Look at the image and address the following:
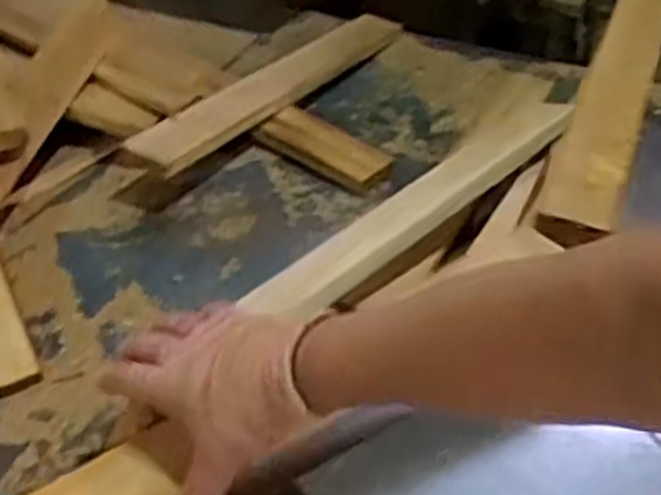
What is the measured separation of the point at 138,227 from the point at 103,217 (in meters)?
0.073

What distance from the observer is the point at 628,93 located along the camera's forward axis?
111.4 cm

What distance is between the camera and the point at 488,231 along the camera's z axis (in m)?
0.779

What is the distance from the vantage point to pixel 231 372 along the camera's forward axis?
0.526m

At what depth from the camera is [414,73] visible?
1.216 metres

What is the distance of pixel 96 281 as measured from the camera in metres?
0.845

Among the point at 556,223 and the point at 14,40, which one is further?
the point at 14,40

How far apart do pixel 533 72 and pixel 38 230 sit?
0.688 meters

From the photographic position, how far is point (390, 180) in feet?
3.192

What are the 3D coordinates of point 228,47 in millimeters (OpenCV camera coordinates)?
(-152, -299, 1278)

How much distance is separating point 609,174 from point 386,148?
0.340 meters

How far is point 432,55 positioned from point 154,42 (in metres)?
0.403

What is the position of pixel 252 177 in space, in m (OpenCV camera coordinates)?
(-0.092, -0.082, 0.999)

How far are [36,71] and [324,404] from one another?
2.393 ft

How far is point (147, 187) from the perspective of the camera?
3.156ft

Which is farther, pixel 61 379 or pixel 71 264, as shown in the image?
pixel 71 264

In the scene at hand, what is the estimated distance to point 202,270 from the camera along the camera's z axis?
865mm

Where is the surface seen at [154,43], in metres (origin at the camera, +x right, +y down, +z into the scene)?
(-0.237, -0.273, 1.144)

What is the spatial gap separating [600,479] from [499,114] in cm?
61.1

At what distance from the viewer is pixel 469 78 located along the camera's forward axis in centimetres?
122.9

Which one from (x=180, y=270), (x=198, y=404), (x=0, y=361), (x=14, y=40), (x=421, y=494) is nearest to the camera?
(x=198, y=404)

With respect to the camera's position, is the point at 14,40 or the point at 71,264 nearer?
the point at 71,264

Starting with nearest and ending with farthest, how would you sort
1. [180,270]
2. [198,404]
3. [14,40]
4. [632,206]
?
[198,404] < [180,270] < [632,206] < [14,40]
